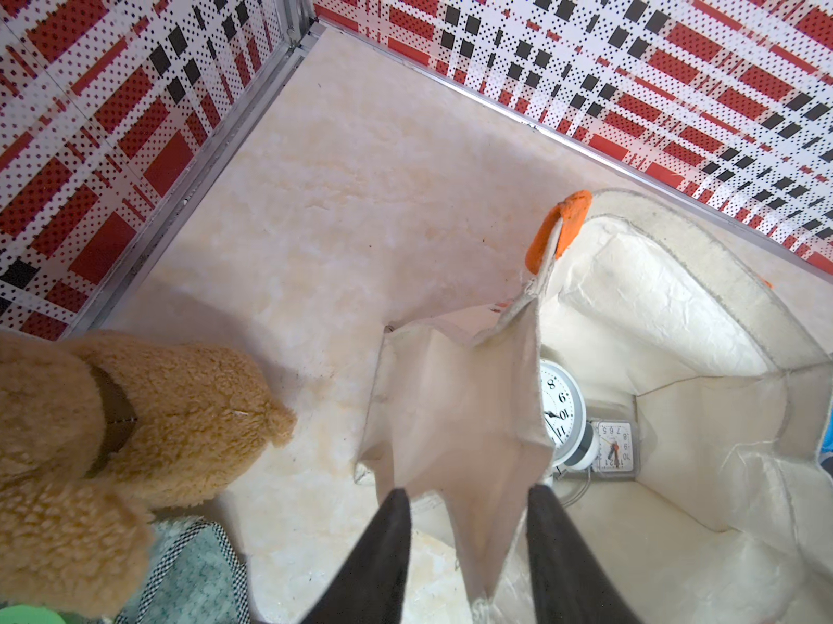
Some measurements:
What advance is still needed to bring the fingertips level with the canvas bag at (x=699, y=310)?

7.1 in.

Operator check: the canvas bag left or right of TCP?

Right.

How far ahead of the fingertips is the round white clock, measured along the gripper's pointing direction?

8.9 in.

Camera view: the round white clock left or right of the gripper?

Right.

